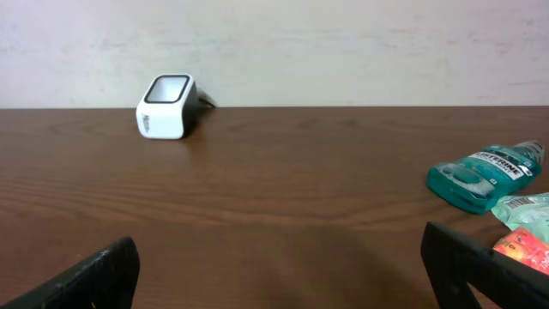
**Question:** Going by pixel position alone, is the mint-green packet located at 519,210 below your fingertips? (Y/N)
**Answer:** N.

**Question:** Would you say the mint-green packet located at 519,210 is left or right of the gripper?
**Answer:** Right.

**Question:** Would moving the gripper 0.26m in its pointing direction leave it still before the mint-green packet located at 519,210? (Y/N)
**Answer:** N.

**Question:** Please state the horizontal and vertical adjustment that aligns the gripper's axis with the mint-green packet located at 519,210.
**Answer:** 0.273m to the right and 0.114m down.

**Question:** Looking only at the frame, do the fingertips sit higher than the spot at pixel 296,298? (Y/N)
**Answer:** Y.

